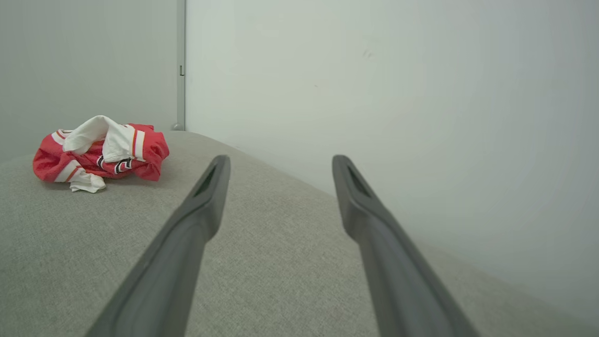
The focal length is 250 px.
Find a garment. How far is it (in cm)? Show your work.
Position in the image: (101, 153)
Edge pixels: (32, 166), (165, 141)
Size in the image = sqrt((165 - 32)**2 + (166 - 141)**2) = 135 px
Real size ~ 19.7 cm
Depth = focal length * real size / size in the image = 250 * 19.7 / 135 = 36.5 cm
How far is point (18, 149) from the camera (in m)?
0.672
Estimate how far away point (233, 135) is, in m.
0.862
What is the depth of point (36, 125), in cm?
69.0
